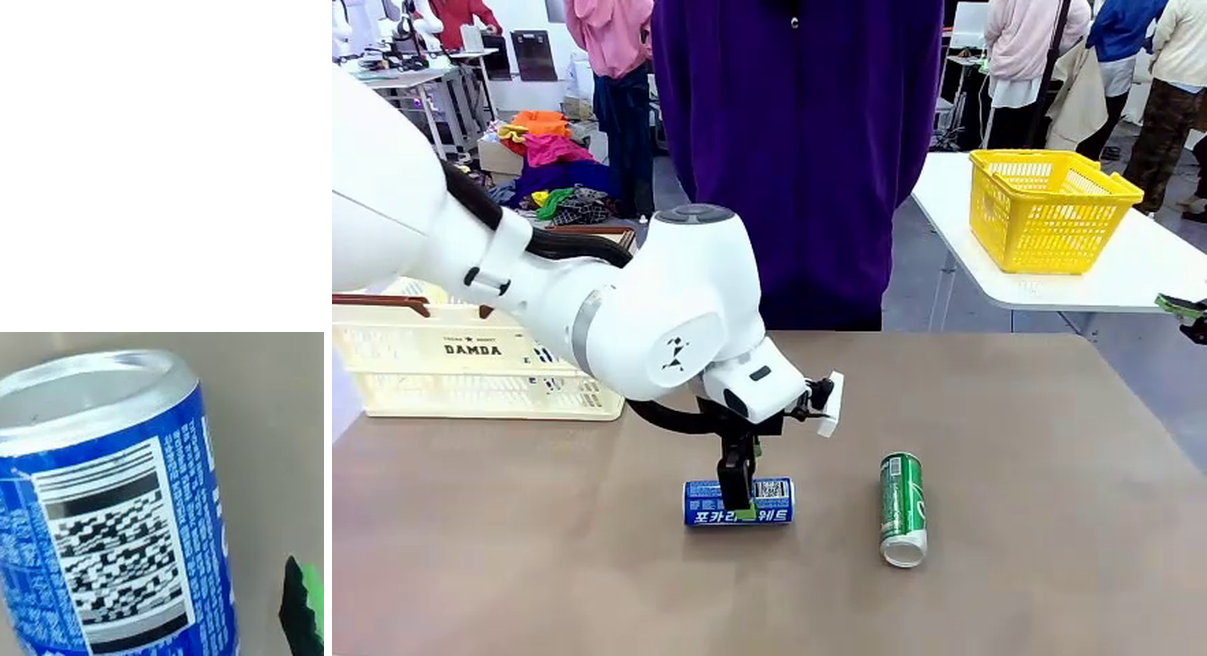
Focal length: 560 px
How much farther from the camera is pixel (270, 436) than the can at pixel (99, 575) in cm?
approximately 5.0 centimeters

What's the range from the camera to pixel (179, 512) in cm?
approximately 9.9 centimeters

Give the depth of pixel (258, 526) relative to the camera. Report lengths in cm.
approximately 15.7 centimeters

What's the straight distance from the can at pixel (99, 575) over to pixel (7, 371) in cm?
approximately 6.1 centimeters

Depth reading at pixel (59, 573) in cm?
approximately 9.6 centimeters

From this vantage point, how far off is pixel (314, 536) in cm?
approximately 16.1 centimeters

Distance from camera: which is greater, pixel (20, 491) or pixel (7, 371)?
pixel (7, 371)

